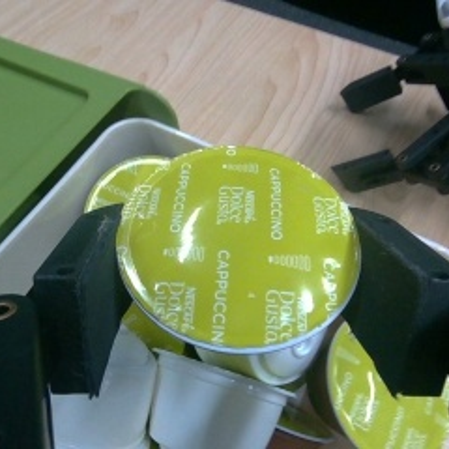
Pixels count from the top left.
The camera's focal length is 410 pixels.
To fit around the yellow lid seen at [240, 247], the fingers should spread 54 mm.
